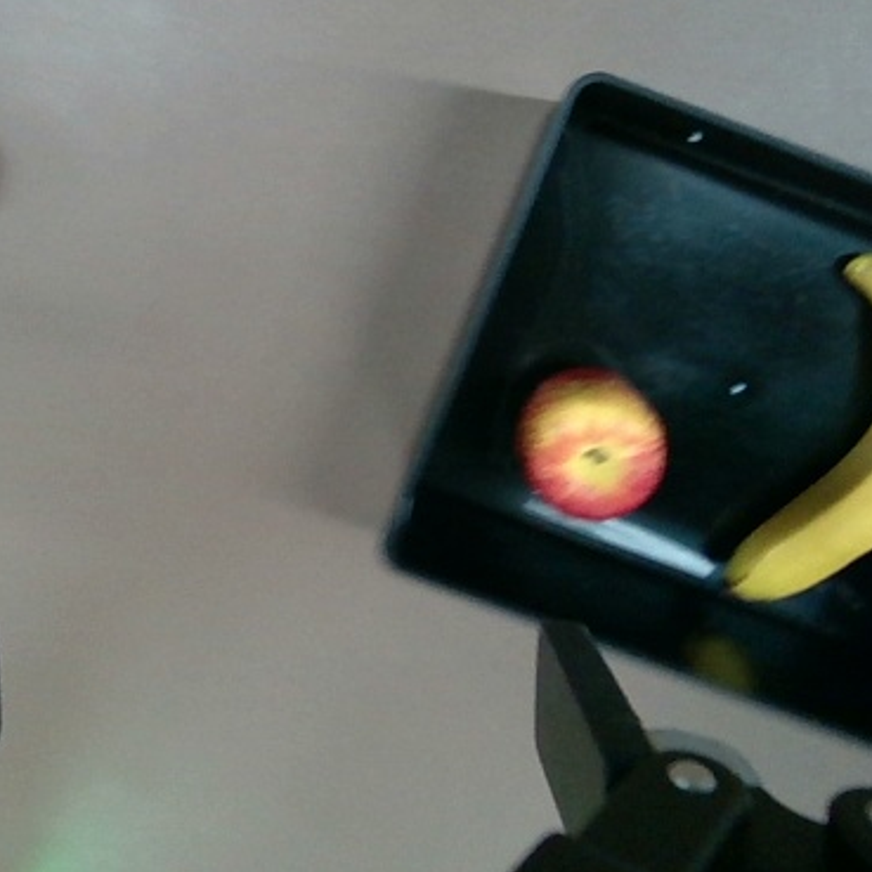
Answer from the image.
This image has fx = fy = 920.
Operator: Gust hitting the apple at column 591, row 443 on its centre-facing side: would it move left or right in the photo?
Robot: right
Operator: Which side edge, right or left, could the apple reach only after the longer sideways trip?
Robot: left
